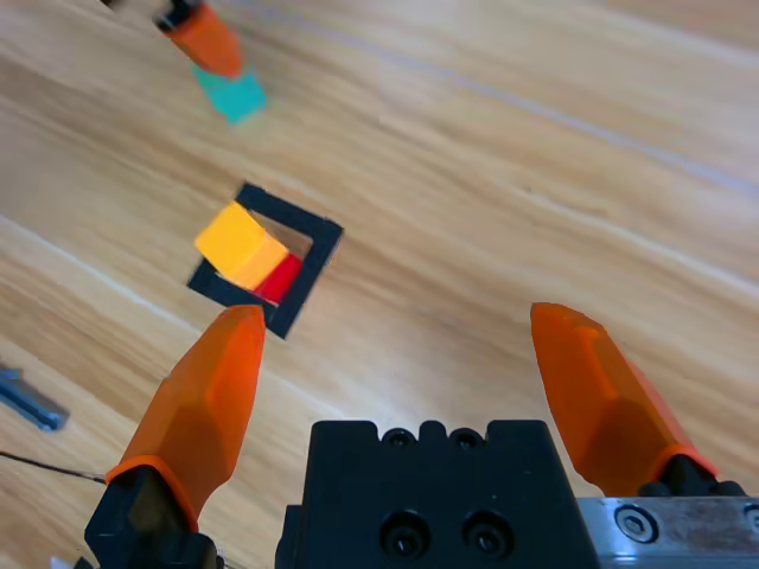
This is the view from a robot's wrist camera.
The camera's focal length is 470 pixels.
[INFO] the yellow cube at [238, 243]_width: 0.05m
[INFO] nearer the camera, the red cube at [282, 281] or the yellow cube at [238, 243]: the yellow cube
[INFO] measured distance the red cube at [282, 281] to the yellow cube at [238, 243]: 0.07m
